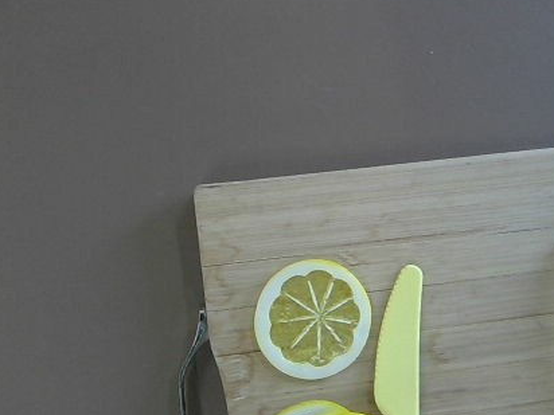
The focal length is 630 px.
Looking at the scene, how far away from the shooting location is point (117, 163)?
32.4 centimetres

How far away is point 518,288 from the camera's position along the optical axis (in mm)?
324

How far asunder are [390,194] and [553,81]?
0.389ft

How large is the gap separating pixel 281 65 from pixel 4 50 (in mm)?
141

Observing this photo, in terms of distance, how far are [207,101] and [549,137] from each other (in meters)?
0.189

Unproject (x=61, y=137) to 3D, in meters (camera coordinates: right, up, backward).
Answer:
(-0.110, 0.036, -0.321)

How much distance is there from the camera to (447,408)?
0.317 m

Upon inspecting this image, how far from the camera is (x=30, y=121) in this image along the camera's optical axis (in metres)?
0.320

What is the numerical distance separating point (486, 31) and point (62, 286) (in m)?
0.264

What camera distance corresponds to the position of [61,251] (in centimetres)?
32.0

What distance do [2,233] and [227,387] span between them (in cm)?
13.7

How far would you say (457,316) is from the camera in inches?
12.61

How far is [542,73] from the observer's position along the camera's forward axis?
345 mm

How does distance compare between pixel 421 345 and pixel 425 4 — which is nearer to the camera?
pixel 421 345

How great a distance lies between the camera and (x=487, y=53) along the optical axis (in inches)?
13.48

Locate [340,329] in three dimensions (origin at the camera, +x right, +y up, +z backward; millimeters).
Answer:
(32, -61, -310)

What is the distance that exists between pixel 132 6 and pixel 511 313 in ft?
0.834

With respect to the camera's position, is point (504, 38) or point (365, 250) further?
point (504, 38)

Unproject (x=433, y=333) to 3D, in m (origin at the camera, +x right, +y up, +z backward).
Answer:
(0.080, -0.065, -0.319)

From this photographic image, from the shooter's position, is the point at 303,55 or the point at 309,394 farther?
the point at 303,55

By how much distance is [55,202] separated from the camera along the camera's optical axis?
0.320 metres
